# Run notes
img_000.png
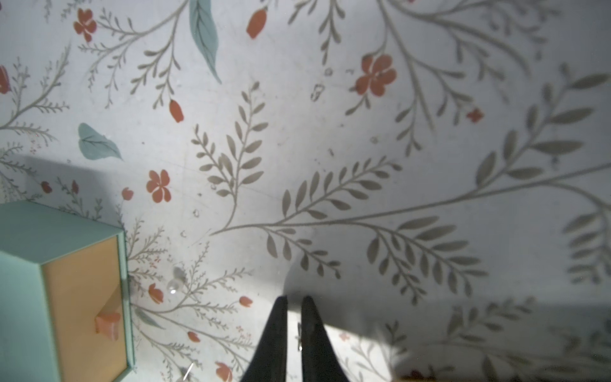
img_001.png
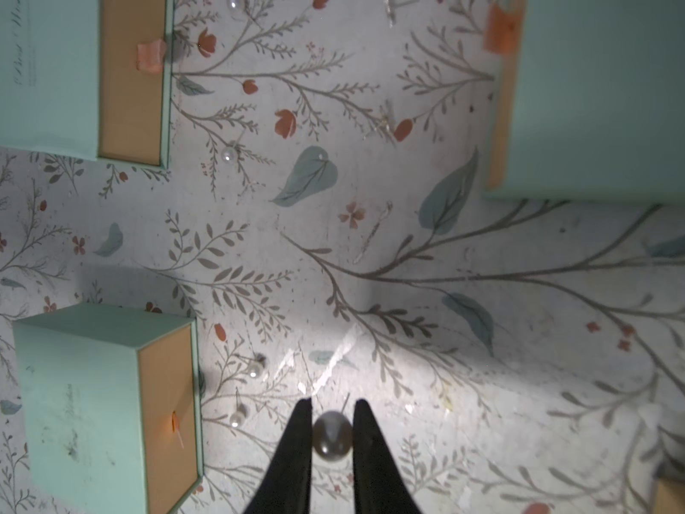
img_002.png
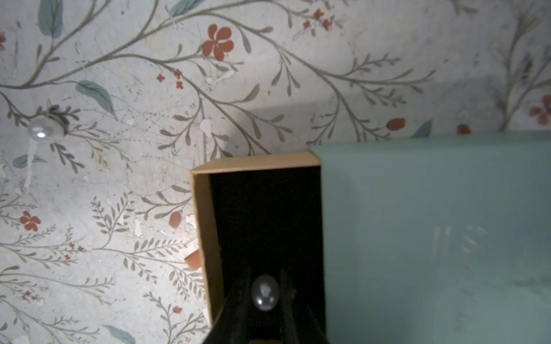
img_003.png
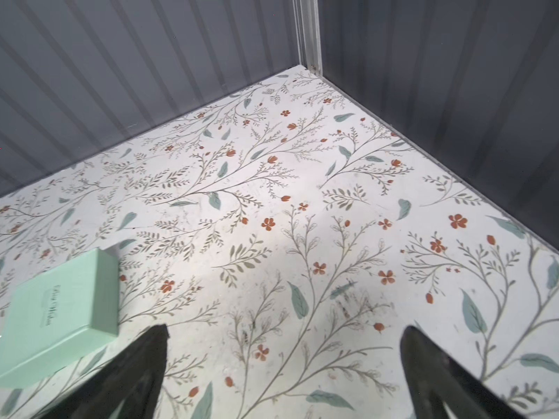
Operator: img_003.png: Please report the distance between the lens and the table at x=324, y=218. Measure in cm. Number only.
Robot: 26.9
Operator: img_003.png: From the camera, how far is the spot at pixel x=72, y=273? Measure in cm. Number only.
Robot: 25.3
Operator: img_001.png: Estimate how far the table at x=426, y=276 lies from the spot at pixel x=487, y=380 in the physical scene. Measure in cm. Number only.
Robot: 4.6
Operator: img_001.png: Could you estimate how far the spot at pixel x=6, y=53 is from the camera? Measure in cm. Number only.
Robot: 12.2
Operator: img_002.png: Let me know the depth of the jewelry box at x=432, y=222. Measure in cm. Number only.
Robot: 6.6
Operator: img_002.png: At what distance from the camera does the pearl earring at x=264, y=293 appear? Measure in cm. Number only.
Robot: 8.5
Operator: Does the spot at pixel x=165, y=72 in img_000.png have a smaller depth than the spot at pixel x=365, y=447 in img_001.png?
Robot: No
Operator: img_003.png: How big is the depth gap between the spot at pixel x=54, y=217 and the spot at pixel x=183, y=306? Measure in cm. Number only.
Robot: 13.0
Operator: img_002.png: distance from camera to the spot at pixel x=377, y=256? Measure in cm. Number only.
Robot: 7.0
